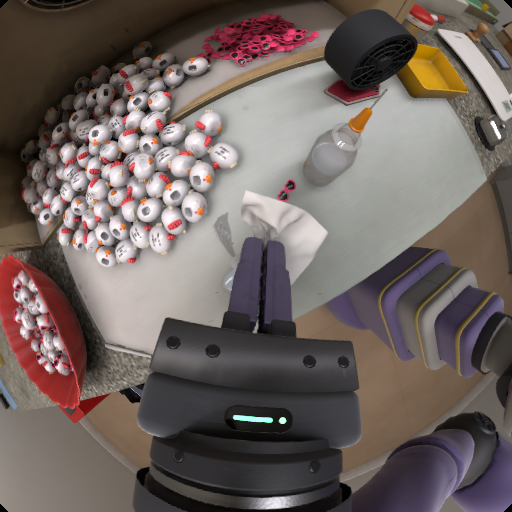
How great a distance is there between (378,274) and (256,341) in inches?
23.22

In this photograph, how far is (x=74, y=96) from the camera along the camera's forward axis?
0.150m

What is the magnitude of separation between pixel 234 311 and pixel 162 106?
0.681 feet

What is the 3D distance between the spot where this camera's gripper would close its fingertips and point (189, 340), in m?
0.079

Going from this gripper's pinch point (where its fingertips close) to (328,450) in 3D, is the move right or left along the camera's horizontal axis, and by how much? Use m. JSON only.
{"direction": "right", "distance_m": 0.016}

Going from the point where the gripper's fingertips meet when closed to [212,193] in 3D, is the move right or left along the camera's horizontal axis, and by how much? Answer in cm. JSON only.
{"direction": "left", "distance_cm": 4.6}

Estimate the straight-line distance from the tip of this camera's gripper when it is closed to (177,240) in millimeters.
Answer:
110

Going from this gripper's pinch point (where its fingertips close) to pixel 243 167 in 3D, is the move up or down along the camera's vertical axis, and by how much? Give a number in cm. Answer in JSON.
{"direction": "up", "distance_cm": 8.0}

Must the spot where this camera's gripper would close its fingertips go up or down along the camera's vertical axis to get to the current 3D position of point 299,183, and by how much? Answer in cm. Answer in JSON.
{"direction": "up", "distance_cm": 6.4}

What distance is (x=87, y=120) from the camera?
0.502 feet

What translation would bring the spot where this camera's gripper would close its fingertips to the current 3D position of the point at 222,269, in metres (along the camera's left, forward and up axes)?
(0.036, 0.073, -0.017)

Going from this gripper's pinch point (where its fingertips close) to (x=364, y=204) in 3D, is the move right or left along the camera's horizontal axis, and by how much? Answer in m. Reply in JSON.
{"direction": "right", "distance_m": 0.103}

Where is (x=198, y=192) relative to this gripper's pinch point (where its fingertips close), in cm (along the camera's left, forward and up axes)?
(6.0, 6.7, 5.8)

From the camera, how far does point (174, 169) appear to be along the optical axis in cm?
17.2

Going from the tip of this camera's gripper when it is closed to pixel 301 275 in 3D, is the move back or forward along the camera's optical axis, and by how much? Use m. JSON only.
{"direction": "forward", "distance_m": 0.070}

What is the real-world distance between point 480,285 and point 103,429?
3.379 m

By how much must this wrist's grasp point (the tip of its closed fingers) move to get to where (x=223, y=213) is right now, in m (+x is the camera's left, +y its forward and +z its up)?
(0.035, 0.068, 0.036)

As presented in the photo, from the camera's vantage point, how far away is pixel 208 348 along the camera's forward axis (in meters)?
0.062

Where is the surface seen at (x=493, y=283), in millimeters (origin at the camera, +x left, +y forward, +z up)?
(-1791, 888, -207)

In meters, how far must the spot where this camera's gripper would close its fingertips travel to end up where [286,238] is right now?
0.017
